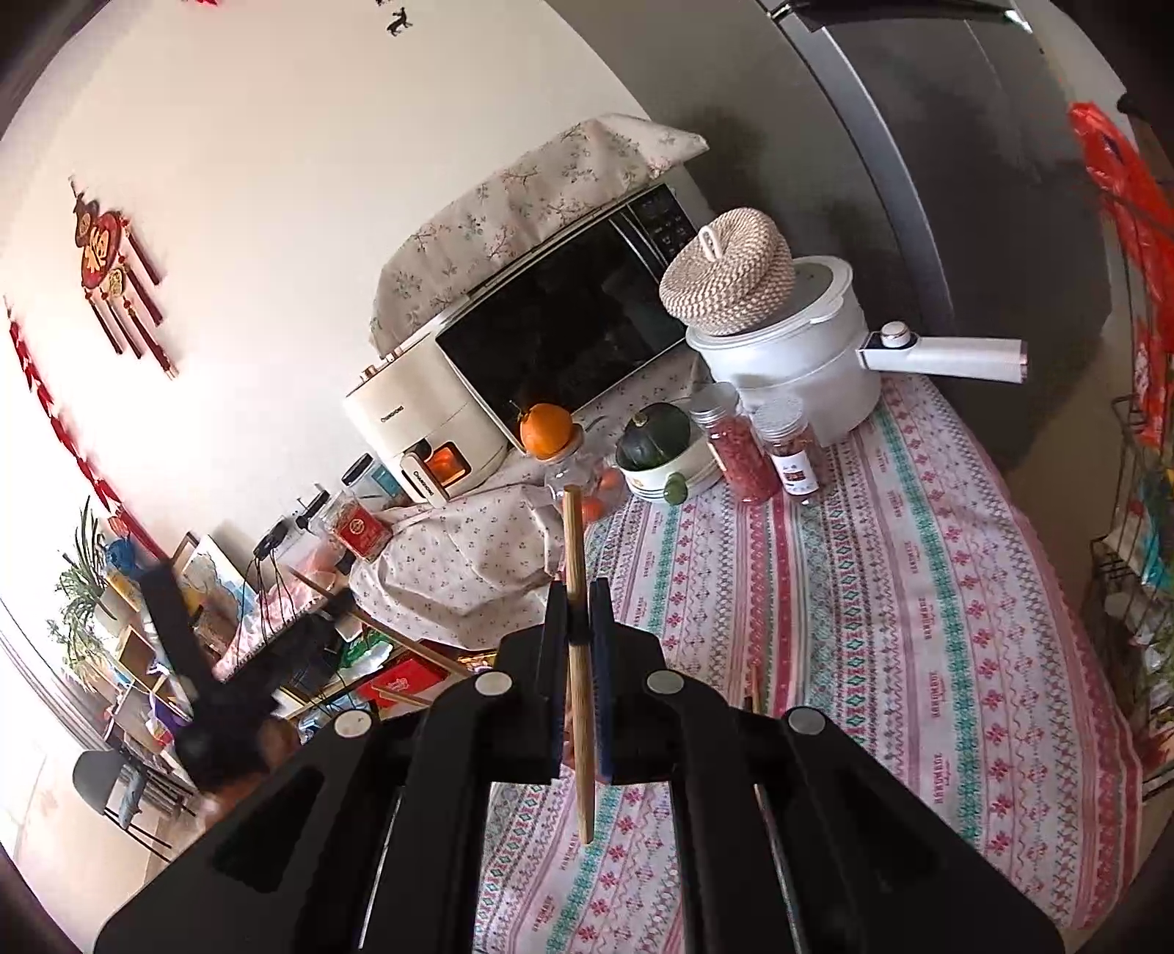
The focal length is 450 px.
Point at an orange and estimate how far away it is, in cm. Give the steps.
Position in the image: (544, 428)
Edges: (526, 448), (565, 409)
Size in pixels = √((565 - 526)² + (448 - 409)²) = 55 px
Physical size ≈ 8.1 cm
Distance from the camera = focal length · physical size / size in pixels = 450 · 8.1 / 55 = 66.3 cm
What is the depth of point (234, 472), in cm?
104.3
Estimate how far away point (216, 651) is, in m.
1.100
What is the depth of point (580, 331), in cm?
70.1
